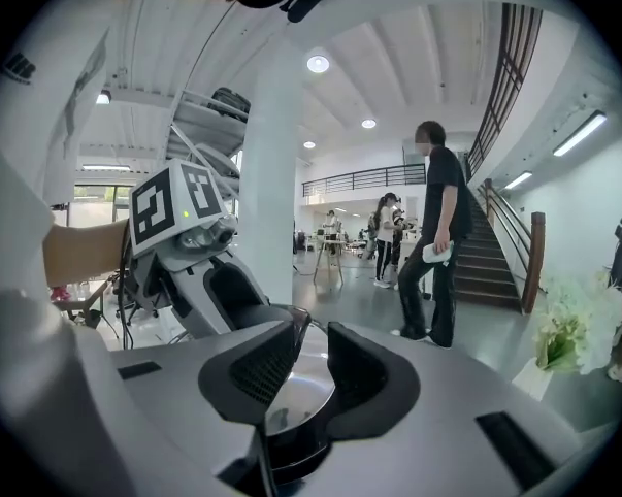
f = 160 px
Pixel [299, 209] farther than pixel [402, 127] by (feet)?
The depth of pixel [299, 209] exceeds that of pixel [402, 127] by 9.1 ft.
Pixel [311, 123] farther than pixel [307, 289] by (feet)?
The depth of pixel [311, 123] exceeds that of pixel [307, 289] by 11.4 ft.
Pixel [353, 139] farther than pixel [339, 310] by (feet)?
The depth of pixel [353, 139] exceeds that of pixel [339, 310] by 14.4 ft.
Estimate the distance that separates pixel [299, 209] and pixel [311, 123]. Measure in feet.
Measured in 3D, the distance from pixel [299, 209] to pixel [311, 123] is 13.5 ft.
Check whether the distance from the camera to pixel [312, 129] exceeds 50 ft. True or false?
false
Quick check: how far is pixel [339, 310] from pixel [312, 129] (feet)?
Measured in 3D, the distance from pixel [339, 310] to pixel [312, 129] is 25.3 ft.
